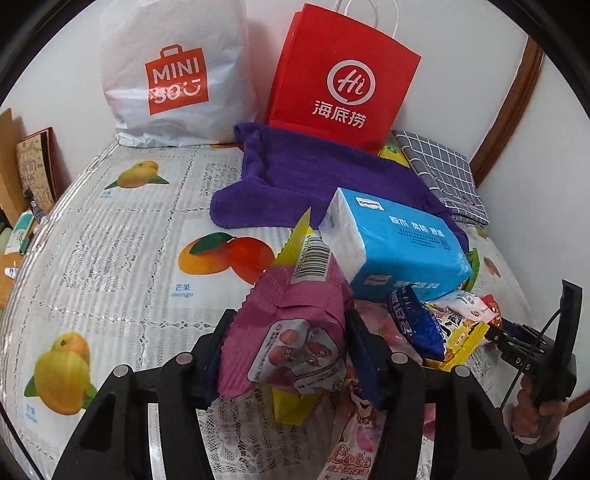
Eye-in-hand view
Comparing the surface at (x=254, y=409) and the surface at (x=238, y=253), the smaller distance from the camera belongs to the surface at (x=254, y=409).
The estimated distance from the surface at (x=238, y=253) to the surface at (x=443, y=305) is 20.3 centimetres.
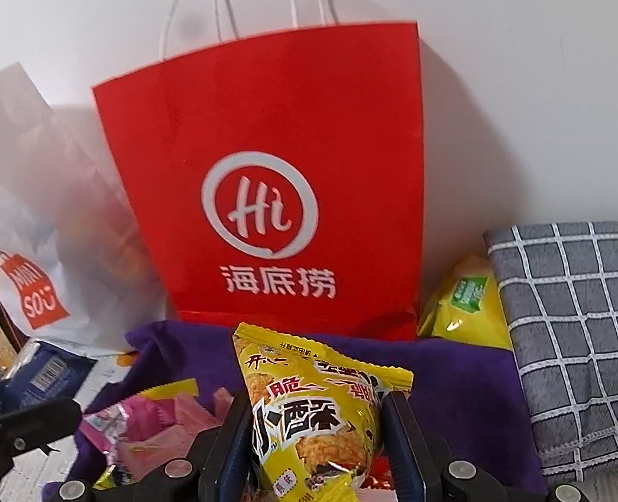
Comparing the surface at (x=306, y=499) and the surface at (x=327, y=135), the smaller distance from the camera belongs to the surface at (x=306, y=499).
The estimated distance from the surface at (x=248, y=77) to the surface at (x=327, y=135) is 6.0 centimetres.
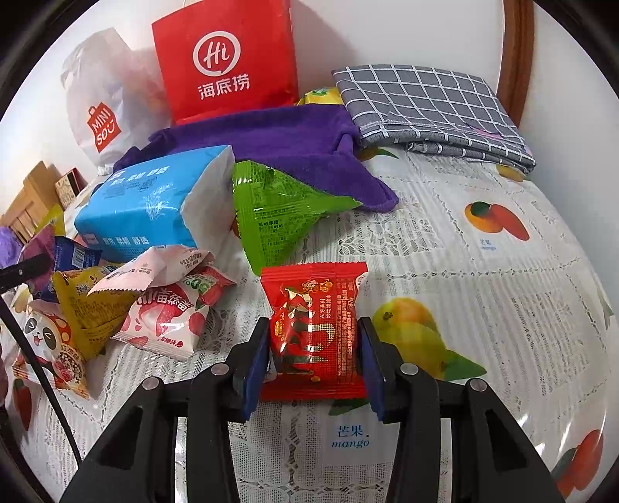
Comparing the surface at (x=243, y=184) and the surface at (x=304, y=319), the smaller distance from the camera belongs to the surface at (x=304, y=319).
The estimated distance from the surface at (x=243, y=328) to the surface at (x=243, y=184) is 8.1 centimetres.
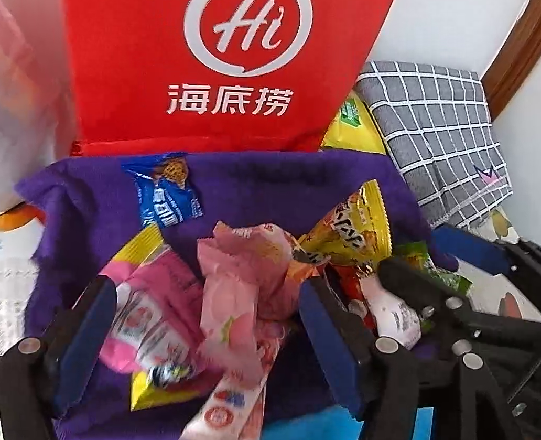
Comparing the surface at (x=78, y=77) and the surface at (x=291, y=103), the smaller distance from the camera belongs to the surface at (x=78, y=77).
The estimated distance from the surface at (x=130, y=150) to the surface at (x=78, y=77) is 7.9 centimetres.
